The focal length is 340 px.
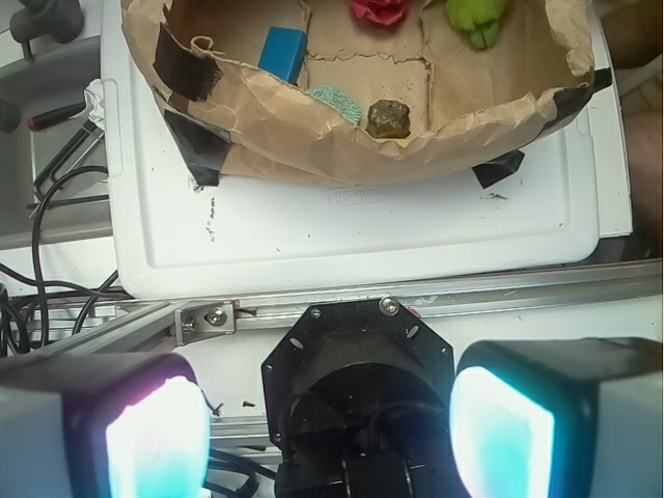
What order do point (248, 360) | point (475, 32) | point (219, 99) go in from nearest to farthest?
point (219, 99), point (475, 32), point (248, 360)

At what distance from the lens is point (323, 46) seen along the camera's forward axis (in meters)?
0.282

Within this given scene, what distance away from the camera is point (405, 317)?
0.931 feet

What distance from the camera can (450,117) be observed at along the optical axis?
27.5 cm

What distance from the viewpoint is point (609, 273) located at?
28.3 centimetres

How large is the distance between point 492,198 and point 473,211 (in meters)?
0.020

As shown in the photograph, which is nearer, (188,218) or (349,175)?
(349,175)

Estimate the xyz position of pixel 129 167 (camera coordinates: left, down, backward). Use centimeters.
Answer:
(16.5, -7.6, -29.6)

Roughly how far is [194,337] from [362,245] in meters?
0.161

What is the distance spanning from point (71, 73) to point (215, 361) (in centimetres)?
34.0

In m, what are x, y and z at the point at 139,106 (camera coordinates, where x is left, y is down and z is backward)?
(0.158, -0.131, -0.296)

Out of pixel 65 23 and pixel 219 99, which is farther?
pixel 65 23

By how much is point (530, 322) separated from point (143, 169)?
36.9 centimetres

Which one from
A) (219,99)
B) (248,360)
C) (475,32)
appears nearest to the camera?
(219,99)

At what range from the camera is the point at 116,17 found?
0.294 metres

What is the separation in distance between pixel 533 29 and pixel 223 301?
33.0 cm

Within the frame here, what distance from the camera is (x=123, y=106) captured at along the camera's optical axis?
0.966 feet

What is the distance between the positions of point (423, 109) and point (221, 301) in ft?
0.784

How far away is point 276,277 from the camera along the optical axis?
0.297 m

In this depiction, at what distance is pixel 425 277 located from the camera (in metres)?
0.292

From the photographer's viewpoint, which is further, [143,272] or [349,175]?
[143,272]

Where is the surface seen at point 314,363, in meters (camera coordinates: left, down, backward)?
(0.001, 0.078, -0.242)

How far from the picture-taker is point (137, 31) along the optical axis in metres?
0.160
